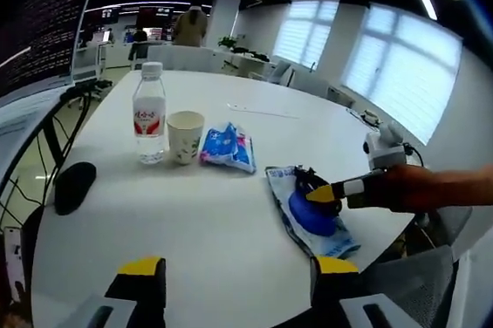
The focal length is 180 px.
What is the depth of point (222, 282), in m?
0.192
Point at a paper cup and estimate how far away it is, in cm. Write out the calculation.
Pixel: (185, 136)
Opposite edges: (168, 138), (200, 138)
Apparent size = 200 - 168 = 32 px
Physical size: about 5.3 cm
Distance from the camera = focal length * physical size / apparent size = 180 * 5.3 / 32 = 29.8 cm
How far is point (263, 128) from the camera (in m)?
0.527
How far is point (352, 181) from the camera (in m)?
0.240
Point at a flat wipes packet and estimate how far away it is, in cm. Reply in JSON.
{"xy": [313, 220], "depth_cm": 28.4}
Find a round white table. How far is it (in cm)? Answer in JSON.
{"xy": [215, 224], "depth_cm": 25.2}
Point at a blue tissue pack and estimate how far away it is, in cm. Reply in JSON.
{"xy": [228, 146], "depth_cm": 38.1}
